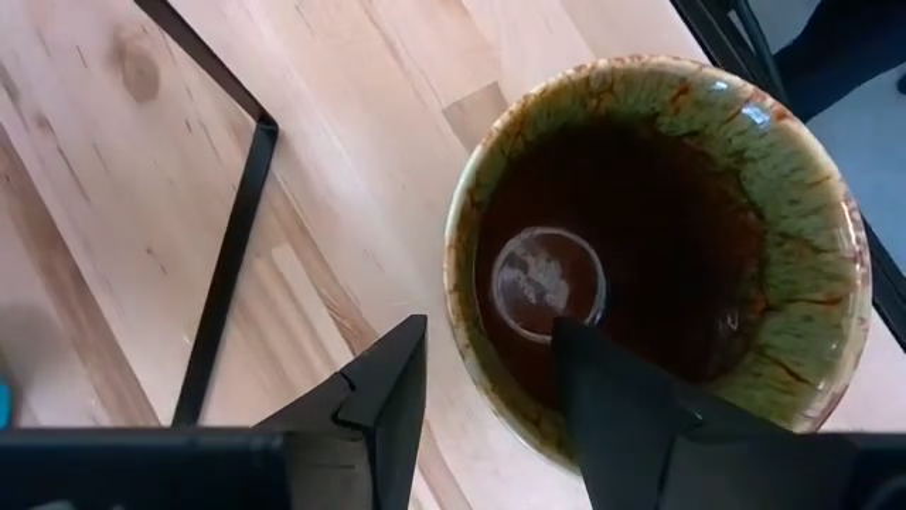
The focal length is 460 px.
Determine the left-right offset of the brown mug @ x=666, y=227 from the fingertips. Answer in centimetres. Answer in a sentence. It comes to 6.0 centimeters to the right.
Would a 10 centimeters advance of the TCP along its approach vector fall short of the brown mug @ x=666, y=227? Write 1 for yes and 0 for no. 0
